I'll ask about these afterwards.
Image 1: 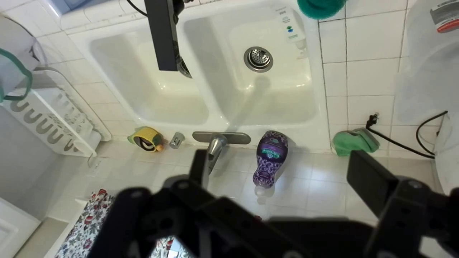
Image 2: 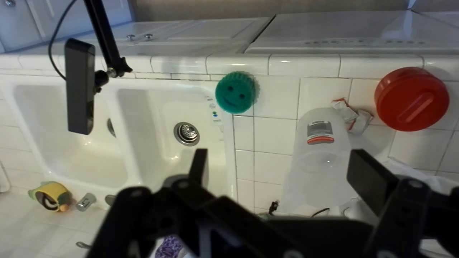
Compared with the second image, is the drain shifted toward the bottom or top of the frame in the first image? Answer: Top.
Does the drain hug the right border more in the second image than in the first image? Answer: No.
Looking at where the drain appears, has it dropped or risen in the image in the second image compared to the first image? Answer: Dropped.
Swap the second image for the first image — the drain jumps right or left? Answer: Right.
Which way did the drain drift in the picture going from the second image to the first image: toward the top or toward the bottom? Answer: Toward the top.
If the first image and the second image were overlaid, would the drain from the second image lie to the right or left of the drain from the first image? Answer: Left.
